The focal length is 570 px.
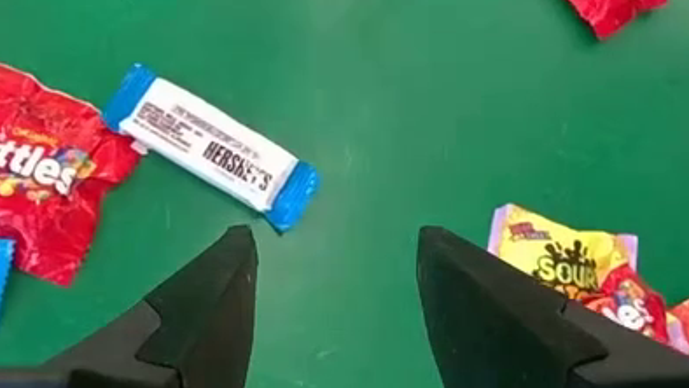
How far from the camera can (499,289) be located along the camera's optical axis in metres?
0.081

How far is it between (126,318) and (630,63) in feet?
1.128

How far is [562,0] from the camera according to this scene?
33.8cm

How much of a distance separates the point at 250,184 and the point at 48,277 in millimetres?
87

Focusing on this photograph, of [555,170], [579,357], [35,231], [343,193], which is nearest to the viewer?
[579,357]

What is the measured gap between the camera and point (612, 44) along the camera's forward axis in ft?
1.112

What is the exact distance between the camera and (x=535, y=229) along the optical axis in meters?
0.269

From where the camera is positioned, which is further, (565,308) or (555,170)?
(555,170)

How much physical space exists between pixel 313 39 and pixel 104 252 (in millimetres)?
142

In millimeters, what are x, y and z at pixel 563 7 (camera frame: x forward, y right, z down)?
(337, 128, -109)

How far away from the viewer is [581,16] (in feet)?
1.089

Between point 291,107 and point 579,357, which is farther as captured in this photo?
point 291,107

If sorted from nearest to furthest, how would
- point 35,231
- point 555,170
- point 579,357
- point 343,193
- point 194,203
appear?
point 579,357, point 35,231, point 194,203, point 343,193, point 555,170

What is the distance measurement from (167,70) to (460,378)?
0.675 feet

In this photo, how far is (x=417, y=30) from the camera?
0.984ft

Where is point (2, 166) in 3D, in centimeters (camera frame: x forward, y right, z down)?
(20.5, -13.1, -1.0)

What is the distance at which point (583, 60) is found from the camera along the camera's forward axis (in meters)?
0.328

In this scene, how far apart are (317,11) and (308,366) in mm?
171

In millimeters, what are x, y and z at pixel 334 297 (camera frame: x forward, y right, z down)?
(242, -5, 43)

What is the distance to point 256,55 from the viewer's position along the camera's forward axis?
0.266 m

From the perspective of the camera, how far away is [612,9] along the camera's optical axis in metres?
0.334

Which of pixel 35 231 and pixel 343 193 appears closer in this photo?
pixel 35 231

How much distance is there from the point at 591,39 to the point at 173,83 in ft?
0.786
